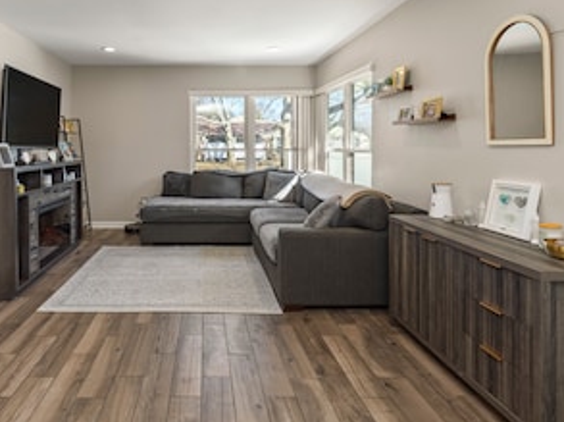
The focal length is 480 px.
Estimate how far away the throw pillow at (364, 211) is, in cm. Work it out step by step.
Edges: (340, 211), (389, 211)
Physical size ≈ 37.2 cm
Size in pixels = 389 - 340 = 49 px
Depth = focal length · physical size / size in pixels = 480 · 37.2 / 49 = 364.4 cm
